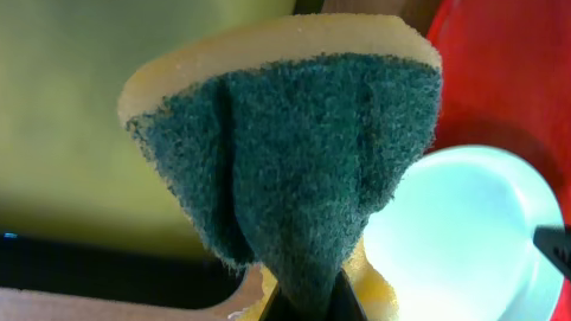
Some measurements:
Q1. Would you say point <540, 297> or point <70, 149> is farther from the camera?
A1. Point <540, 297>, it's more distant.

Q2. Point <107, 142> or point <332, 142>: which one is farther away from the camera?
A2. Point <107, 142>, it's more distant.

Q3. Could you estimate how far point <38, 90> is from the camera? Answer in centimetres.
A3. Its depth is about 20 cm.

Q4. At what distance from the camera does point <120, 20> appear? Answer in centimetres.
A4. Looks like 20 cm.

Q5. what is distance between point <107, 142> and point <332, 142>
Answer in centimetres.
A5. Best guess: 18 cm.

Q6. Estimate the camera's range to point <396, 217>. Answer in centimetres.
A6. About 25 cm.

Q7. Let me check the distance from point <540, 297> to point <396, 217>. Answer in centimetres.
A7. That's roughly 14 cm.

